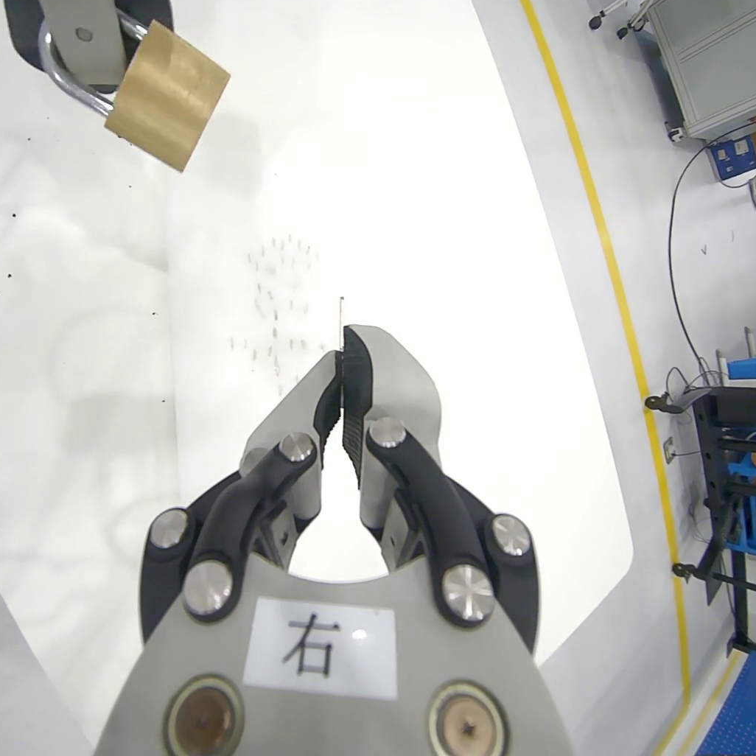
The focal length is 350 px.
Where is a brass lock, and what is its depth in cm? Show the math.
Location: (171, 87)
Edges: (102, 114), (157, 22)
Span in pixels = √((157 − 102)² + (114 − 22)²) = 107 px
Real span ≈ 4.1 cm
Distance from the camera = focal length × real span / span in pixels = 350 × 4.1 / 107 = 13.4 cm
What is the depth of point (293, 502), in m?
0.081
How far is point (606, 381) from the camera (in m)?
1.641
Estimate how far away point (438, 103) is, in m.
0.357
